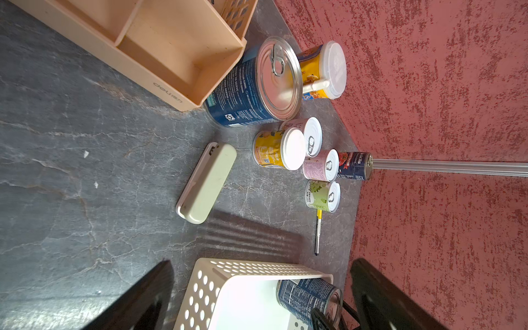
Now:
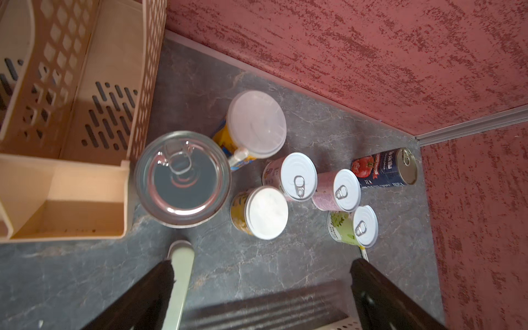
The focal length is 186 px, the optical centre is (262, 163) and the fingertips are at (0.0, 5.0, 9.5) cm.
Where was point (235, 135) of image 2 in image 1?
[322, 68]
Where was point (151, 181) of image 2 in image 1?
[262, 66]
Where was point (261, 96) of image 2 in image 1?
[341, 53]
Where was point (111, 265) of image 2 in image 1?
[159, 134]
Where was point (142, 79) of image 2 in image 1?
out of view
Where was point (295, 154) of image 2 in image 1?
[314, 119]
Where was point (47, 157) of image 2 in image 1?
out of view
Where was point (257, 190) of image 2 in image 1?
[292, 128]
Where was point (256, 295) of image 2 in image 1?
[252, 218]
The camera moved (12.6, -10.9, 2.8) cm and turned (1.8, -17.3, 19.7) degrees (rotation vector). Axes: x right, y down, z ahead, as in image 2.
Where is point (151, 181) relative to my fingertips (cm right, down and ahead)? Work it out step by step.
Same point in image 1: (262, 66)
Lens distortion: small
Without the rotation = (262, 66) rotated by (-1.8, 17.3, -19.7) degrees = (286, 68)
Parallax in x = 286 − 151 = 135 px
Pixels from centre = 286 − 262 = 24 px
Depth = (focal length × move right − pixels from centre × move ahead) / parallax = (186 × 12.6 − 24 × 2.8) / 135 = (2343.6 − 67.2) / 135 = 2276.4 / 135 = 16.9 cm
Right of the camera = (x − centre x) × depth / focal length = (151 − 262) × 16.9 / 186 = -10.1 cm
Down from the camera = (y − centre y) × depth / focal length = (181 − 163) × 16.9 / 186 = 1.6 cm
From the fingertips = (right, down, depth) − fingertips = (-10.1, 1.6, 16.9) − (0.0, 5.0, 9.5) = (-10.1, -3.4, 7.4) cm
If I closed now, would that point be between the fingertips? no
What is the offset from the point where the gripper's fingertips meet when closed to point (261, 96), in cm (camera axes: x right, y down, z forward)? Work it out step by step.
Same point in image 1: (341, 53)
Lens distortion: small
Without the rotation = (341, 53) rotated by (-1.8, 17.3, -19.7) degrees = (364, 11)
Parallax in x = 364 − 261 = 103 px
Pixels from centre = 364 − 262 = 102 px
Depth = (focal length × move right − pixels from centre × move ahead) / parallax = (186 × 12.6 − 102 × 2.8) / 103 = (2343.6 − 285.6) / 103 = 2058 / 103 = 20.0 cm
Right of the camera ≈ -0.1 cm
Down from the camera ≈ -6.7 cm
From the fingertips = (right, down, depth) − fingertips = (-0.1, -6.7, 20.0) − (0.0, 5.0, 9.5) = (-0.1, -11.7, 10.5) cm
If I closed now, would that point be between the fingertips? no
